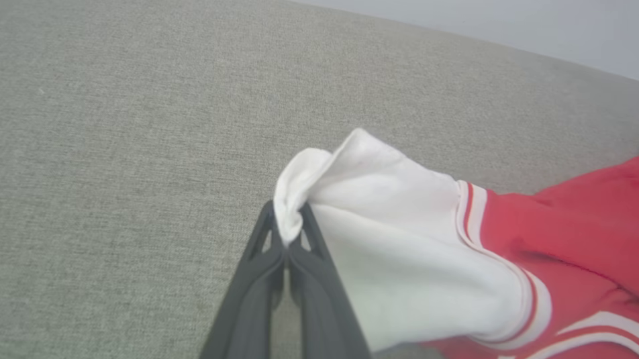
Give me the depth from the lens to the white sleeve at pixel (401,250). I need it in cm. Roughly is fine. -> 12
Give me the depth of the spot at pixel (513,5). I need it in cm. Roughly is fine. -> 59
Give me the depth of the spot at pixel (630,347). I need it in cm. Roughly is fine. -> 18
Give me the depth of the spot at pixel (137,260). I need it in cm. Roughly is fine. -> 15
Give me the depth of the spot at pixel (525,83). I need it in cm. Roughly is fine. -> 36
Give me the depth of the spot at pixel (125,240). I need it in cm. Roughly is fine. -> 15
